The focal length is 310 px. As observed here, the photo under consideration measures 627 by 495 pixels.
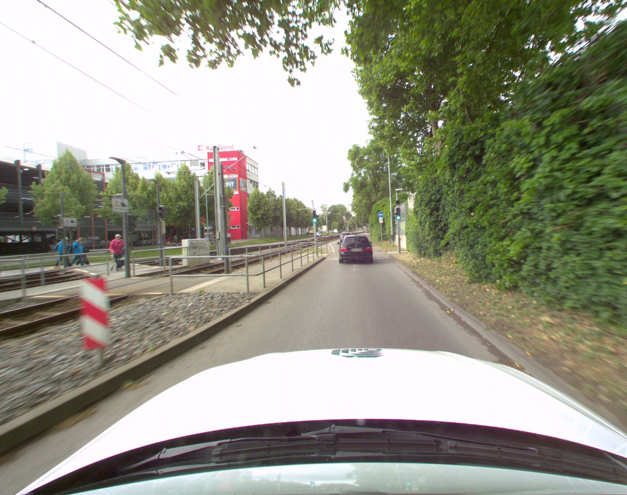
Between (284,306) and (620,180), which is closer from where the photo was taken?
(620,180)

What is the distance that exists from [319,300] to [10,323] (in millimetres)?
6066

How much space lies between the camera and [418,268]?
11.3 m

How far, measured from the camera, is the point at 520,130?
368 cm

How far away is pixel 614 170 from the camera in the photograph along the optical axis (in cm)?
274

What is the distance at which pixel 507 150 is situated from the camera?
4446 millimetres

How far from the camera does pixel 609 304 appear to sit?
305 centimetres

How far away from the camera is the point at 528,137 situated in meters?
3.70

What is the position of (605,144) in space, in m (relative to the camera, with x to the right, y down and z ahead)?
(3.10, -1.07, 2.86)

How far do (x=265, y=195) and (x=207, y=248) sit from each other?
56294 millimetres

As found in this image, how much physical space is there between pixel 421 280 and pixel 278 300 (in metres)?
4.34

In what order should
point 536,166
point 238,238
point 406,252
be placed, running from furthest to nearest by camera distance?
1. point 238,238
2. point 406,252
3. point 536,166

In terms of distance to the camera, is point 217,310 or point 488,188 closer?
point 488,188

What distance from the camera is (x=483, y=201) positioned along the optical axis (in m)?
5.54

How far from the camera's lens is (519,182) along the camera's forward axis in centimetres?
420

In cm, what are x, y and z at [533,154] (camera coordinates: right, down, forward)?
(298, -124, 378)

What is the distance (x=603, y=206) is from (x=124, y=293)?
33.2ft

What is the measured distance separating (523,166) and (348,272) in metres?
8.82

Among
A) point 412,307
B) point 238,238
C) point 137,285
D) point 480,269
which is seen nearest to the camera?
point 412,307

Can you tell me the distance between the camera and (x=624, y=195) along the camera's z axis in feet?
9.08

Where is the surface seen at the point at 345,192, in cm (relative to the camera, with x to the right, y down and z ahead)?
(529, -871, 4861)

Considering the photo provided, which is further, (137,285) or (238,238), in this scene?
(238,238)

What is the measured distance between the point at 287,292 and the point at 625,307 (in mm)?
6786
